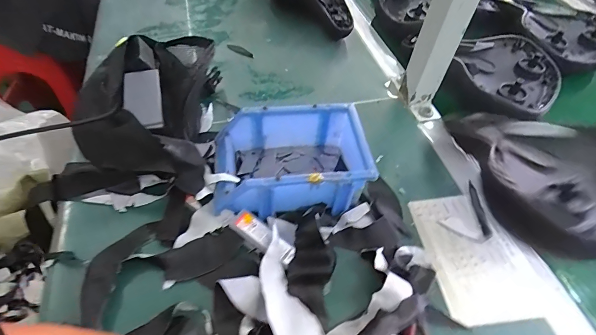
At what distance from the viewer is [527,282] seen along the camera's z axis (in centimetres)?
39.3

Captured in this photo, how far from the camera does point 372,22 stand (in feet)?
2.617

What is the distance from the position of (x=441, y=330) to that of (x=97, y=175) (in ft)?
1.398

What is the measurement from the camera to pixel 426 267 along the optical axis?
389mm

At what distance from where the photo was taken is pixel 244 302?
342 mm

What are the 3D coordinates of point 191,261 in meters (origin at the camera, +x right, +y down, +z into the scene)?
(-0.115, 0.102, 0.376)

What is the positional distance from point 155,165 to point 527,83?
0.594 meters

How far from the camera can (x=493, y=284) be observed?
1.289ft

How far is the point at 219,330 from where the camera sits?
33.9cm

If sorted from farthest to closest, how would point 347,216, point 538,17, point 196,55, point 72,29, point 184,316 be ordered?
1. point 72,29
2. point 538,17
3. point 196,55
4. point 347,216
5. point 184,316

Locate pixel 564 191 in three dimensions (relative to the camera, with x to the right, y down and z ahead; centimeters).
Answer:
(25.9, 2.3, 34.9)

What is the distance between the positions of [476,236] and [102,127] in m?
0.473

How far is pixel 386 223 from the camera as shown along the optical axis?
0.402 meters

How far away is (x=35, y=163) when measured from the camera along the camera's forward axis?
2.753 feet

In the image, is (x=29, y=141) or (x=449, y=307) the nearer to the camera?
(x=449, y=307)

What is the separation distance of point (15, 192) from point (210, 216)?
67.9cm

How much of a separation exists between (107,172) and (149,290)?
15.8cm

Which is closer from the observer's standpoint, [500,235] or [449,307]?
[449,307]

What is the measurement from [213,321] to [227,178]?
150 millimetres

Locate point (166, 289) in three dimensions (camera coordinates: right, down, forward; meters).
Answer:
(-0.138, 0.127, 0.364)

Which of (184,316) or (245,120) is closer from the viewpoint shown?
(184,316)

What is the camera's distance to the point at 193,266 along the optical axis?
14.72 inches

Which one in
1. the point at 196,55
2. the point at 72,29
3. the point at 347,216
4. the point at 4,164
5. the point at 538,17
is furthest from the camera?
the point at 72,29
